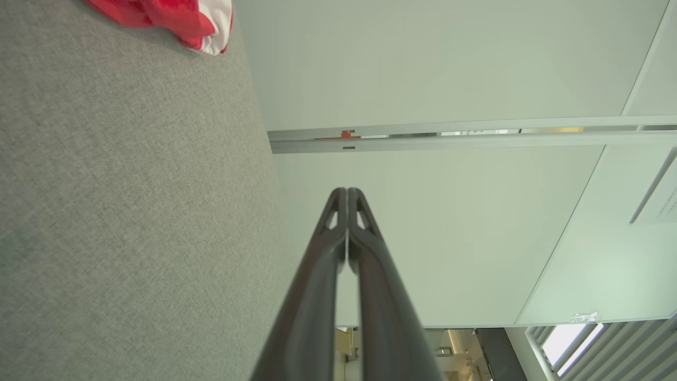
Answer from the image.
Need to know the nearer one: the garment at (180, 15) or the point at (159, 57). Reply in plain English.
The garment at (180, 15) is the nearer one.
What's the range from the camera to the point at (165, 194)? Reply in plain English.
Its depth is about 19.0 cm.
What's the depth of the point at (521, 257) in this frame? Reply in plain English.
Approximately 90.4 cm.
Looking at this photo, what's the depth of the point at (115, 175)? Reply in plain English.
Depth: 15.1 cm.
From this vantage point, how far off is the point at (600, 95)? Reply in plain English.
Depth: 61.0 cm.
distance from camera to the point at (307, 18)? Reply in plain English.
Close to 58.3 cm.
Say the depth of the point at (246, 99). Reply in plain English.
The camera is 32.3 cm from the point at (246, 99).
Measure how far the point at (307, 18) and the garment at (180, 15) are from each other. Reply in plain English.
Best guess: 51.2 cm.
